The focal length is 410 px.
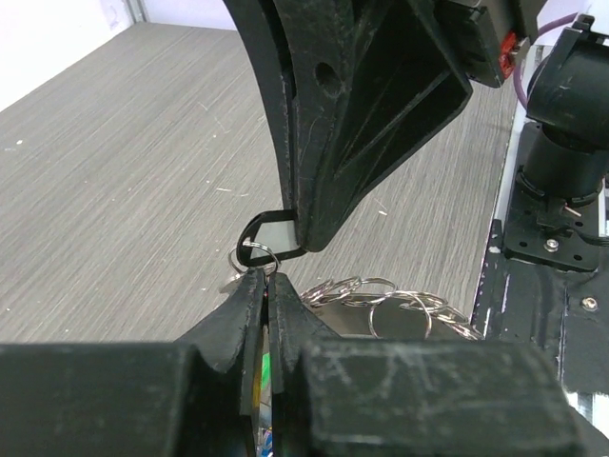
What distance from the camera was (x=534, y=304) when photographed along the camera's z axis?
1.100ft

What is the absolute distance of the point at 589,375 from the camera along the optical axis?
293mm

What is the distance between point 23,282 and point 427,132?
39.7cm

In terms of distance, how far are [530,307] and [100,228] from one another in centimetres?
40.5

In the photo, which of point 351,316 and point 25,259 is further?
point 25,259

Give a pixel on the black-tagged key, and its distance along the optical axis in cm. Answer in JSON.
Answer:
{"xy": [264, 228], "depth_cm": 14.2}

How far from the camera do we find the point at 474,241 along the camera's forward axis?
15.06 inches

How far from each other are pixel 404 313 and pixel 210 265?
0.576ft

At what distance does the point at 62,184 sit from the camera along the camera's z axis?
0.47 metres

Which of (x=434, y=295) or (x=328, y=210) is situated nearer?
(x=328, y=210)

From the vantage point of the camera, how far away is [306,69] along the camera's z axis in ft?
0.35

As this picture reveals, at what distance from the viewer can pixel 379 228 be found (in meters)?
0.40

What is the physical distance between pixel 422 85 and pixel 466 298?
25.5 centimetres

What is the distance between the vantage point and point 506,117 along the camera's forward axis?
506 millimetres

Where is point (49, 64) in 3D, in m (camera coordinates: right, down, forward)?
(-0.443, -0.285, 0.676)

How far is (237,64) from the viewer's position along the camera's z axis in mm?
646

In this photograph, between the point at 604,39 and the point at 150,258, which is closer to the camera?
the point at 604,39

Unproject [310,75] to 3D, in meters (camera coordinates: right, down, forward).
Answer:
(0.001, -0.039, 0.106)
